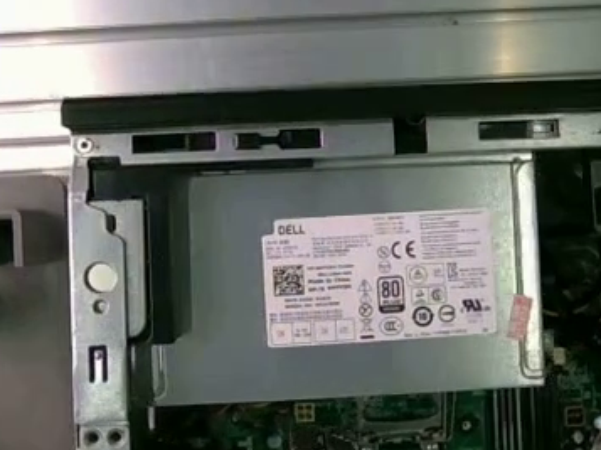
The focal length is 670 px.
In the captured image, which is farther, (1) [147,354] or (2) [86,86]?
(2) [86,86]

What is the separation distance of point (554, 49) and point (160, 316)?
29.1cm

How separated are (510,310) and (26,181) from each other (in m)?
0.27

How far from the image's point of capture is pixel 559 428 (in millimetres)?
367

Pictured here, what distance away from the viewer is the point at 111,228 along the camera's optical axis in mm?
207

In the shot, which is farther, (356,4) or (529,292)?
(356,4)

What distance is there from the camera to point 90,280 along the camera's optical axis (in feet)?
0.68

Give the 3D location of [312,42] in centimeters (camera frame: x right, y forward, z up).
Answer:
(0.7, 38.0, 10.5)

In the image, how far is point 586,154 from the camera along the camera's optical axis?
0.23 m

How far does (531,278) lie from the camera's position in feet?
0.74

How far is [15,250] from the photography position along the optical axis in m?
0.33

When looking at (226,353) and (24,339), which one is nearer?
(226,353)

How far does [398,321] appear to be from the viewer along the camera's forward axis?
0.23 meters

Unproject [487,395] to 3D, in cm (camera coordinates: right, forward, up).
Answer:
(10.1, 36.8, -9.2)

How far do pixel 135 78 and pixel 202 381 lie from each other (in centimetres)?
21.4

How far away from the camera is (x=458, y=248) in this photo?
0.23m

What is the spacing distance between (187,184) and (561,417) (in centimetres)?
26.0

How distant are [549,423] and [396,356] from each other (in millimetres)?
187

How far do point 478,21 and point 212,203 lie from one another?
0.24 m

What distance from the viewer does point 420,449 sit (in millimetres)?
366

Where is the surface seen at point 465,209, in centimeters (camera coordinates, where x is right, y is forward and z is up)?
(5.5, 22.5, 0.5)
